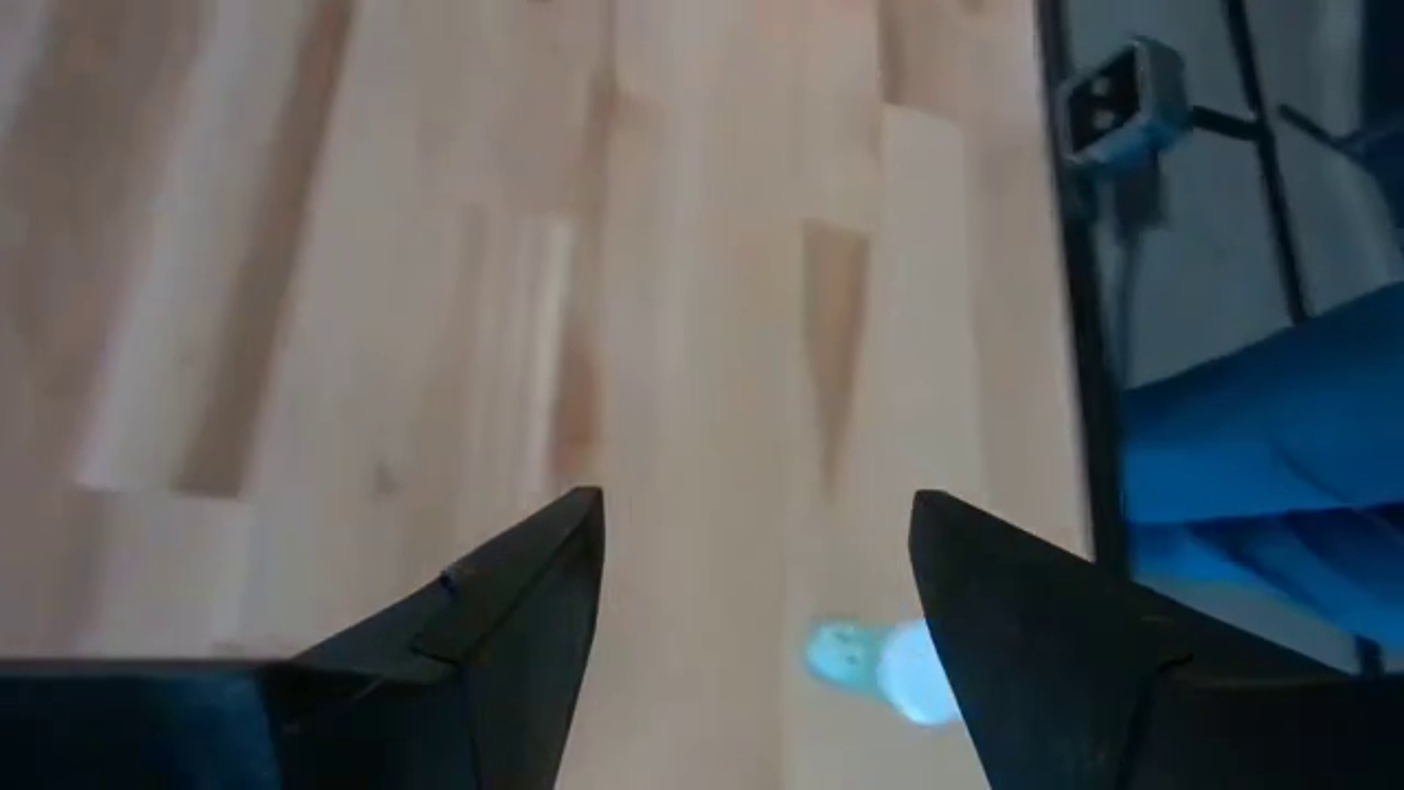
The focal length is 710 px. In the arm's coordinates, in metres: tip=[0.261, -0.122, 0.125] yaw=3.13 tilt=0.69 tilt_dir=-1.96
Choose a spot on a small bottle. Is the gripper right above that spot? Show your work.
Small bottle: pixel (880, 661)
Where the gripper would land: (615, 571)
Error right in the picture ≈ 0.066 m
Error up in the picture ≈ -0.026 m
Picture right, in the arm's axes = (cos(yaw), sin(yaw)) = (cos(3.13), sin(3.13)) = (-1.000, 0.012)
Picture up, in the arm's axes = (-sin(yaw), cos(yaw)) = (-0.012, -1.000)
Move = error right × picture right + error up × picture up = 0.066 × (-1.000, 0.012) + (-0.026) × (-0.012, -1.000) = (-0.066, 0.027) m
Target = tip + move = (0.261, -0.122) + (-0.066, 0.027) = (0.195, -0.095) m
Distance to move = √((-0.066)² + 0.027²) = 0.071 m
Lined up (within 0.02 m)? 0.071 ≥ 0.02, so no
